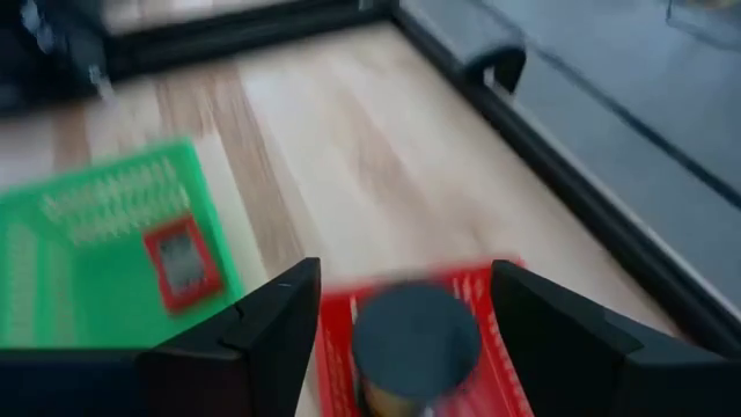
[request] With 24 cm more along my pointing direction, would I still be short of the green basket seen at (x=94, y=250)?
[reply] no
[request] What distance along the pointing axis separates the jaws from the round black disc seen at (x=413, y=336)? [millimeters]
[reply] 13 mm
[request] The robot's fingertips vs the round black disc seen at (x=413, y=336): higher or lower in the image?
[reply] higher
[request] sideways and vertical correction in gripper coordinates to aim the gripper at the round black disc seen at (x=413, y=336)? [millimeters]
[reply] right 5 mm; down 32 mm
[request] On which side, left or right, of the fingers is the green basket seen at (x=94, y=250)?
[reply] left
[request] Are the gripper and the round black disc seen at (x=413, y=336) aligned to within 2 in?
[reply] yes
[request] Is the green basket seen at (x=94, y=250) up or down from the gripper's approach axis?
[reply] down
